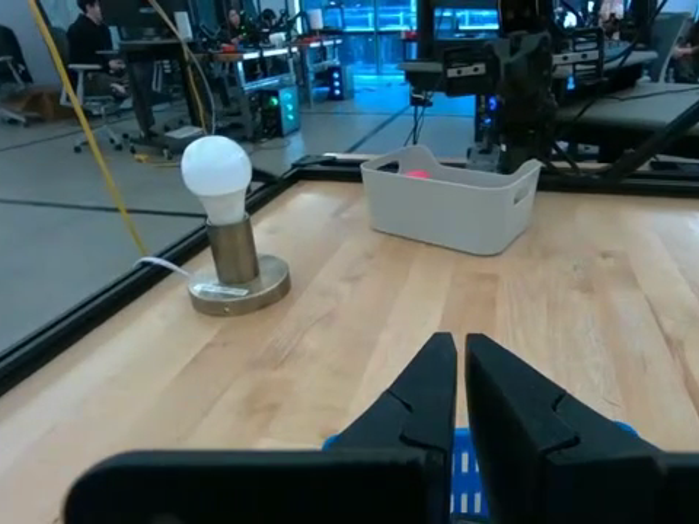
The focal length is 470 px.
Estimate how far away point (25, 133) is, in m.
5.147
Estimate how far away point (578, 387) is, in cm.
34.5
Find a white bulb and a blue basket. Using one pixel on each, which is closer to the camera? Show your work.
White bulb: at (216, 162), depth: about 40.2 cm
Blue basket: at (469, 501), depth: about 24.8 cm
Compare the depths: 24.8 < 40.2
Answer: blue basket
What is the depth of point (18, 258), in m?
2.456
